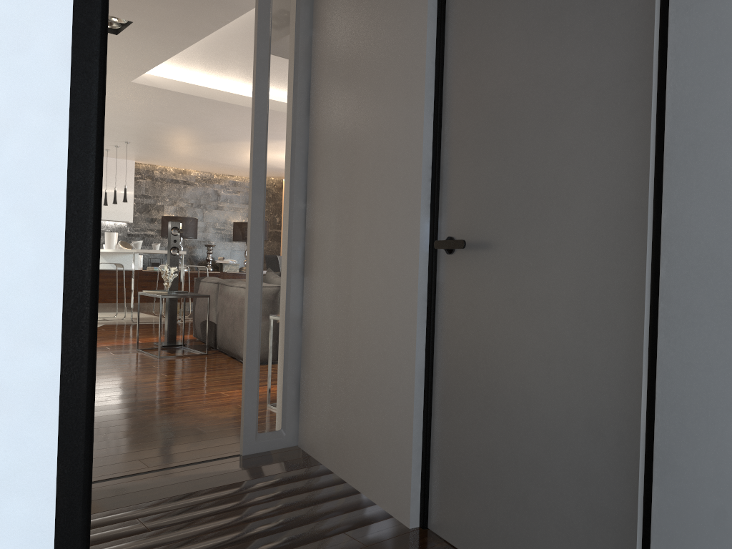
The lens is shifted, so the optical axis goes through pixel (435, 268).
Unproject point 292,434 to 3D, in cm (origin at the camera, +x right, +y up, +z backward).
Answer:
(-69, -80, -305)

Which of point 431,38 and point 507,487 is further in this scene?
point 431,38

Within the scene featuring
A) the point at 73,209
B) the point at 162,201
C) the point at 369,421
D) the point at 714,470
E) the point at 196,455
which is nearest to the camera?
the point at 73,209

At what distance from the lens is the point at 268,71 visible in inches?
115

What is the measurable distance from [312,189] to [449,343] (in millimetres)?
1285

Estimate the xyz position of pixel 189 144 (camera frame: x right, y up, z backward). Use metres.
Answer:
(-3.43, 1.73, -8.78)

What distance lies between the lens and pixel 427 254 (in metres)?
2.15

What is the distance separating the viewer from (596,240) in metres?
1.54

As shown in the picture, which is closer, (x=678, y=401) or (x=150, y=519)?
(x=678, y=401)

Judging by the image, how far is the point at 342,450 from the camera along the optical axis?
8.57ft

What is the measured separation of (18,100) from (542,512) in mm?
1569

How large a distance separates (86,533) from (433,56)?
1.94m

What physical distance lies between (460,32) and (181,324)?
7606 mm

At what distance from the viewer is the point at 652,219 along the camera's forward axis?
1.19m

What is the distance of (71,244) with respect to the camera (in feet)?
1.49

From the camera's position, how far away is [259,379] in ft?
9.63

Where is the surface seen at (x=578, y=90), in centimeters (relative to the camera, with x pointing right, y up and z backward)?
(37, 45, -160)

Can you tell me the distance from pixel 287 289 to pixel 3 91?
8.74ft

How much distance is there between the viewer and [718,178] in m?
1.01

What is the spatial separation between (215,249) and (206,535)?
10428 mm

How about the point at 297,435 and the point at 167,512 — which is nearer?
the point at 167,512

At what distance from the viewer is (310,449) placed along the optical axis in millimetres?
2910

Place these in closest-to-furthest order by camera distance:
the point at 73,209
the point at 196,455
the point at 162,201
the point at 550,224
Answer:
the point at 73,209
the point at 550,224
the point at 196,455
the point at 162,201
